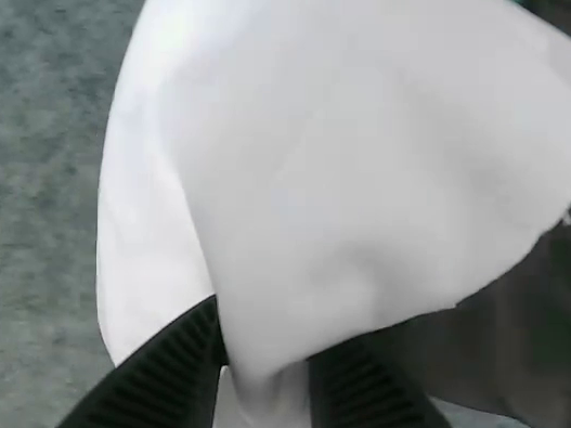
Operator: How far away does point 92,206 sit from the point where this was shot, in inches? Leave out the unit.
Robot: 8.5
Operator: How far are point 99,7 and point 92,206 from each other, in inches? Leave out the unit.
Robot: 3.3
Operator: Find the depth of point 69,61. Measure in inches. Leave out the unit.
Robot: 8.2
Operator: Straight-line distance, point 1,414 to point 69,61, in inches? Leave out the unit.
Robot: 6.5
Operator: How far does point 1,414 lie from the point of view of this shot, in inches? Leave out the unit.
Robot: 9.1
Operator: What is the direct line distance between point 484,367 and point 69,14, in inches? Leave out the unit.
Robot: 8.7
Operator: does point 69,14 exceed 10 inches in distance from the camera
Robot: Nope
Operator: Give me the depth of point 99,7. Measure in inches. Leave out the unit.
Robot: 8.1
